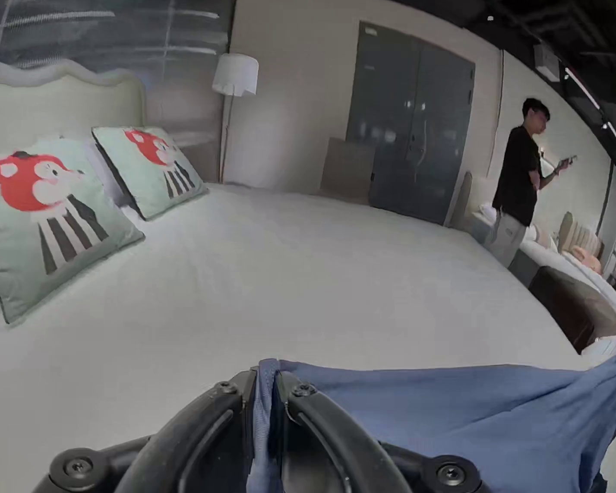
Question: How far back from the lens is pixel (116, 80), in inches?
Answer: 31.1 inches from the camera.

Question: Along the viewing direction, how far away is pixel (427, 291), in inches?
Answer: Approximately 22.8 inches.

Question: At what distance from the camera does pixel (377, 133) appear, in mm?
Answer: 2516 millimeters from the camera.

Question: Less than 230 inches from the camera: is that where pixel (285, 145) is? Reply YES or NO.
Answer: YES

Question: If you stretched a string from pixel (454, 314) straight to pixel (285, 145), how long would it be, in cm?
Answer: I'd say 249.6 centimeters.

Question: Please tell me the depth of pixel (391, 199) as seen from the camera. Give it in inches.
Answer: Estimated at 110.8 inches.

